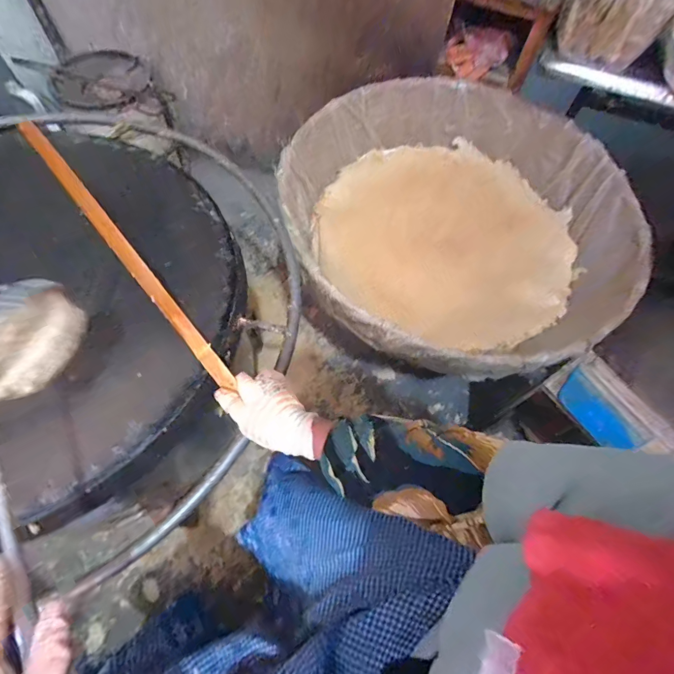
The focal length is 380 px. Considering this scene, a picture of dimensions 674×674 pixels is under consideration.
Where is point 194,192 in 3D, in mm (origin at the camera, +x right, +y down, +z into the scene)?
(-238, -241, 634)

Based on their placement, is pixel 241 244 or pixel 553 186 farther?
pixel 241 244

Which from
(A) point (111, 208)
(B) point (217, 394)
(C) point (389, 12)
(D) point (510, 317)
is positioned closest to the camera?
(B) point (217, 394)

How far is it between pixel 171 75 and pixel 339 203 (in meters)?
0.788

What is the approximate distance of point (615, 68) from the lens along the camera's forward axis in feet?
2.751

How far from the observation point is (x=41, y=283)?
35.0cm

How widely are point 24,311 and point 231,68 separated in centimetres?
116.8

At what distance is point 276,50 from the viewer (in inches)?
43.99

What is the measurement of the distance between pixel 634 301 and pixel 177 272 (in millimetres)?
830

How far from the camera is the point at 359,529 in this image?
517 millimetres

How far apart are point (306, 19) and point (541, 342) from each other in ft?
3.425

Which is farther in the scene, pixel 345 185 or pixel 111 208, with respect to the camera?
pixel 345 185

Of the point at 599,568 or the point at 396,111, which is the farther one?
the point at 396,111

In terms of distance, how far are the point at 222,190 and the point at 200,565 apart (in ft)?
3.596

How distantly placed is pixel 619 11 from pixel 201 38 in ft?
3.502

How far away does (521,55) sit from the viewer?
38.47 inches

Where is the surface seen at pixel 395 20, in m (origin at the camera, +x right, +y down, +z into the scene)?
(0.149, -0.808, 0.968)

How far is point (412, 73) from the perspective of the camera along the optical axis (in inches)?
40.54

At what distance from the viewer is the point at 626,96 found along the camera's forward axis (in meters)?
0.827

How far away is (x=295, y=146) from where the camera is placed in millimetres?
836

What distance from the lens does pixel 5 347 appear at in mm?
320

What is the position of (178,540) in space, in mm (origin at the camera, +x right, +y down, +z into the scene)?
(-370, 474, 885)

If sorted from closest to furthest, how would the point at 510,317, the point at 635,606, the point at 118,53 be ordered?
the point at 635,606 < the point at 510,317 < the point at 118,53
